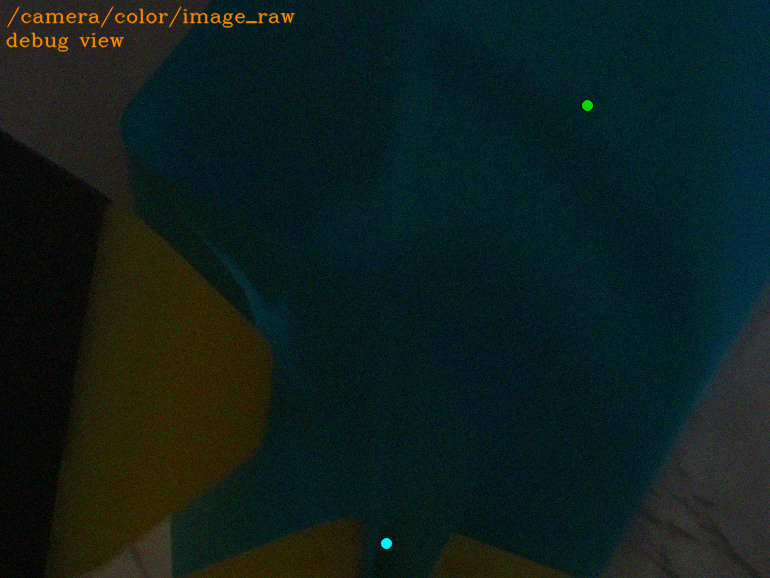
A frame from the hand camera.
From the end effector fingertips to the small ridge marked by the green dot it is 0.07 meters.
